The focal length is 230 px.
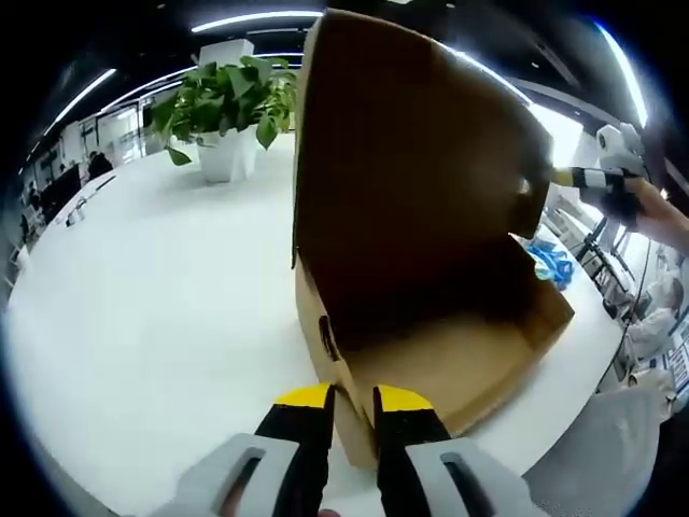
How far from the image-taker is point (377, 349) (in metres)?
0.196

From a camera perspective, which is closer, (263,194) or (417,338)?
(417,338)

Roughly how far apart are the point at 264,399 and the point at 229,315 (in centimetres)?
9.7

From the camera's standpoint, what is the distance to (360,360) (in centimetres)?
18.7

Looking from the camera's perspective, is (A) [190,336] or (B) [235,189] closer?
(A) [190,336]

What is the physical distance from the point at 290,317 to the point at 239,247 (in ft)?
0.450

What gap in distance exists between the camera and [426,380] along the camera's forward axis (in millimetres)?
180

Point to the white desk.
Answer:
(151, 312)

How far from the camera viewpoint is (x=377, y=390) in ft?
0.330

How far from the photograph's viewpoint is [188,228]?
29.3 cm

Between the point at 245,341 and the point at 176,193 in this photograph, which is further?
the point at 176,193

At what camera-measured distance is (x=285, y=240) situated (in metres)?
0.308

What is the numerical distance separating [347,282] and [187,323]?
17.7 centimetres

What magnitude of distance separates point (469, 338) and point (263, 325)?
0.216 m

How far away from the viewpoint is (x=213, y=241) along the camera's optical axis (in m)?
0.282

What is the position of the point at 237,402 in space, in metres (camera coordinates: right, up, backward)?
(-0.100, -0.104, -0.154)

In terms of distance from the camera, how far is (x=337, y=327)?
0.214m

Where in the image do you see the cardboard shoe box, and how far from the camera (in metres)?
(463, 355), 0.201 metres

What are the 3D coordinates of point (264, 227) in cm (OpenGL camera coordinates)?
(-13.8, 8.0, -32.2)
